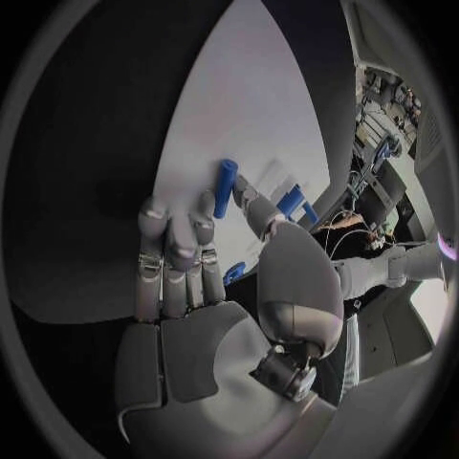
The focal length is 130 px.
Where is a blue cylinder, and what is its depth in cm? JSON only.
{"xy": [229, 169], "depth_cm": 10.4}
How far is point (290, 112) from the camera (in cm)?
9.8
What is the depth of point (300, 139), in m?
0.128
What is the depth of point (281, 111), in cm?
9.4
